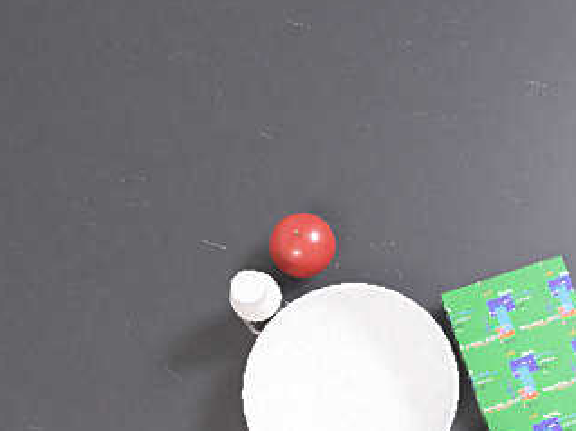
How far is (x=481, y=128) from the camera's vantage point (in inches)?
35.61

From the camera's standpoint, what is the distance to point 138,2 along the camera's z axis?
1.022 meters

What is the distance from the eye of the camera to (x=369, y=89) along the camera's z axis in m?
0.941

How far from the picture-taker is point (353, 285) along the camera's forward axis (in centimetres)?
80.2

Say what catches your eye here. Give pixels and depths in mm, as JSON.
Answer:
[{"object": "book", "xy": [533, 365], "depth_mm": 779}, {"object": "bowl", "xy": [351, 390], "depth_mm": 820}, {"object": "bottle", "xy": [257, 300], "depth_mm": 778}]

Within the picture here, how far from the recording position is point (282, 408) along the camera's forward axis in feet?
2.662

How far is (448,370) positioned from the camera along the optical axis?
30.36 inches

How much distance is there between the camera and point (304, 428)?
2.657ft
